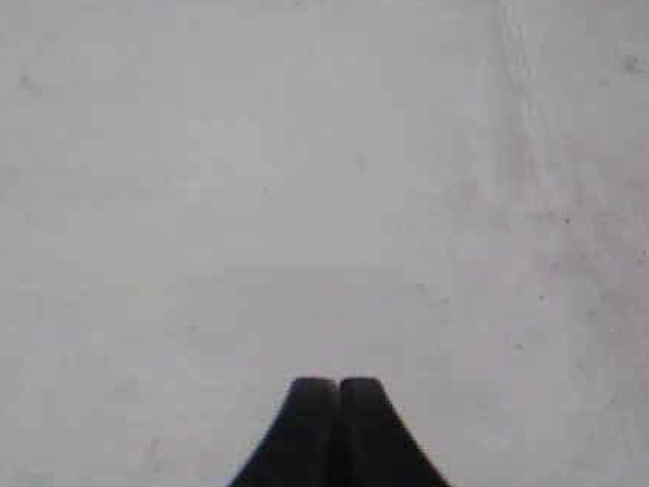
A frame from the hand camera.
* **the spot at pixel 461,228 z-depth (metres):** 0.27
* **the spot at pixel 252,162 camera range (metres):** 0.29
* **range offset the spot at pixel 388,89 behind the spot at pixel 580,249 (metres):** 0.05
